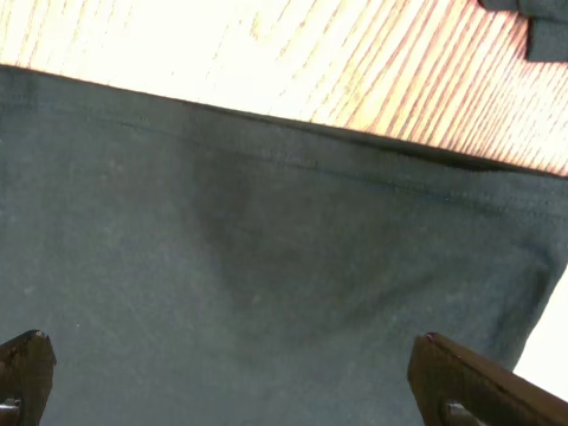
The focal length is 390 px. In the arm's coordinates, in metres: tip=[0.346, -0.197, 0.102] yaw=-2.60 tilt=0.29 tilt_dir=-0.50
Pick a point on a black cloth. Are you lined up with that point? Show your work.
Black cloth: at (232, 250)
Where the gripper would land: (263, 241)
Gap right in the picture ≈ -0.016 m
Gap up in the picture ≈ -0.005 m
Picture right, in the arm's axes = (cos(yaw), sin(yaw)) = (cos(-2.60), sin(-2.60)) = (-0.857, -0.516)
Picture up, in the arm's axes = (-sin(yaw), cos(yaw)) = (0.516, -0.857)
Move = gap right * picture right + gap up * picture up = -0.016 * (-0.857, -0.516) + (-0.005) * (0.516, -0.857) = (0.011, 0.013) m
Goal = tip + move = (0.346, -0.197) + (0.011, 0.013) = (0.357, -0.184) m
Length of the move = sqrt(0.011^2 + 0.013^2) = 0.017 m
Lined up (within 0.02 m)? 0.017 < 0.02, so yes
